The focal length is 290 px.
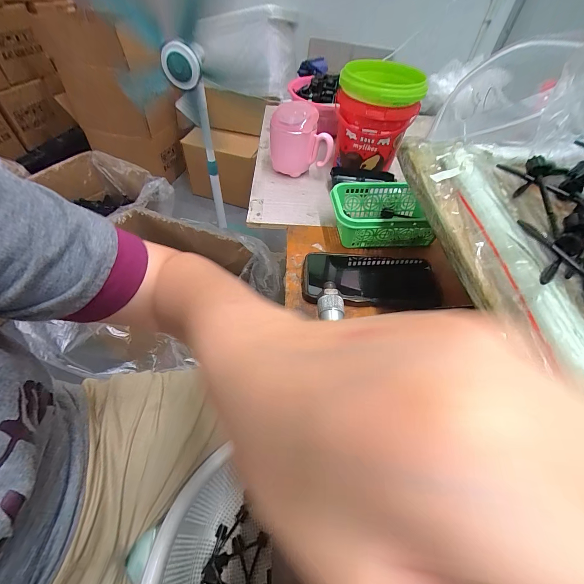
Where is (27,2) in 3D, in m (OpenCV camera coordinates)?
(-1.422, -1.555, 1.541)

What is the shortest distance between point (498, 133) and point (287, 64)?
1224 mm

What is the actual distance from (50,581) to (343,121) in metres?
0.657

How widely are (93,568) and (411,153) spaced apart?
54.9 cm

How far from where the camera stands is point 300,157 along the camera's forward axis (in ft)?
1.642

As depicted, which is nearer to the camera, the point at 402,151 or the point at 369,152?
the point at 402,151

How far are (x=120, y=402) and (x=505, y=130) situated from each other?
1.918 feet

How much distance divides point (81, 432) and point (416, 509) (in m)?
0.402

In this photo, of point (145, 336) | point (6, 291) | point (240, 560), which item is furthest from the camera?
point (145, 336)

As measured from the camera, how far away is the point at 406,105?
1.413 feet

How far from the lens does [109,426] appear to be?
35.1 centimetres

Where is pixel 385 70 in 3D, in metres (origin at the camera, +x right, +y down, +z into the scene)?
(0.153, -0.364, 0.470)

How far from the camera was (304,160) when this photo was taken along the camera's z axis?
50.6 centimetres

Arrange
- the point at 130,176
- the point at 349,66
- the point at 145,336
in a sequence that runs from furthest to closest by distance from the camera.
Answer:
the point at 130,176 > the point at 145,336 > the point at 349,66

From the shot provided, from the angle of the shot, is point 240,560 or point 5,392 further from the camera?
point 240,560

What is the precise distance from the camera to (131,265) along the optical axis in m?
0.218

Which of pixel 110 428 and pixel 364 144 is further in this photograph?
pixel 364 144

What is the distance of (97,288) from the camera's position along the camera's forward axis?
7.77 inches

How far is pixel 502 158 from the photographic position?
0.284 metres

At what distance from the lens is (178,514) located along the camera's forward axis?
1.165 ft

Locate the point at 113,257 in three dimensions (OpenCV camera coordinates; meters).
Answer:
(-0.126, -0.024, 0.202)

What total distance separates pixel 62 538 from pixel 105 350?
1.390 ft

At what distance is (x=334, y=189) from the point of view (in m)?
0.408
